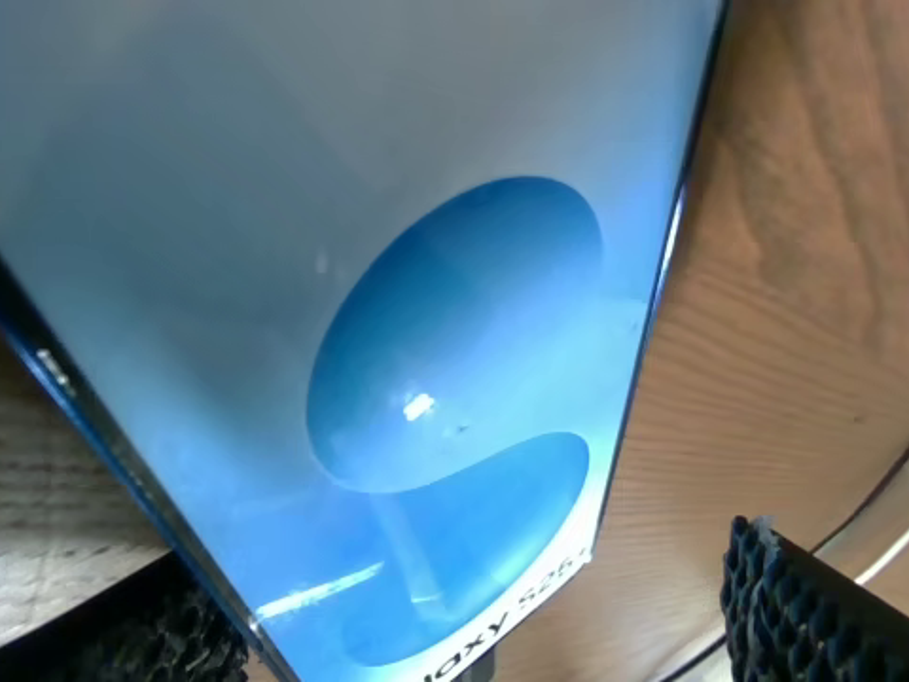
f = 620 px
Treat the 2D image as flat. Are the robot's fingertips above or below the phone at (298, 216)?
below

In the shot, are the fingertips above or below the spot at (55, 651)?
above

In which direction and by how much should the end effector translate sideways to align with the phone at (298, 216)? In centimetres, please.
1.6 left

